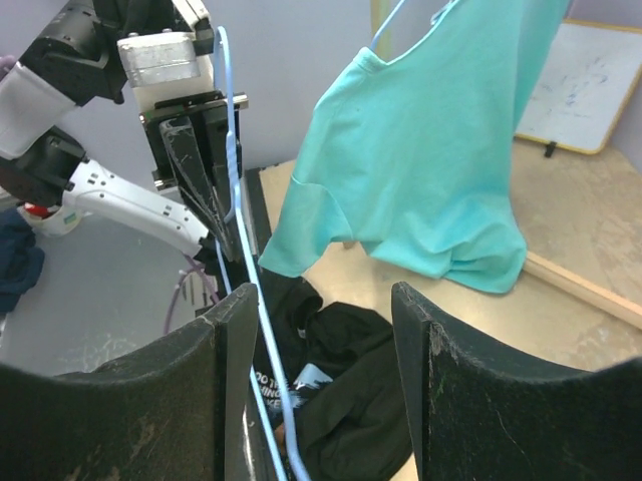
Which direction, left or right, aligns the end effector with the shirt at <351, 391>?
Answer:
Should be right.
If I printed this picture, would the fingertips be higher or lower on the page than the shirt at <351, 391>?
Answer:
In the picture, the fingertips appear higher than the shirt at <351, 391>.
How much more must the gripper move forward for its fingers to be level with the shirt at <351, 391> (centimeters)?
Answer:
The shirt at <351, 391> is 10.1 cm ahead.
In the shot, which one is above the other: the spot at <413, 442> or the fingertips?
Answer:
The fingertips appear above the spot at <413, 442> in the shot.
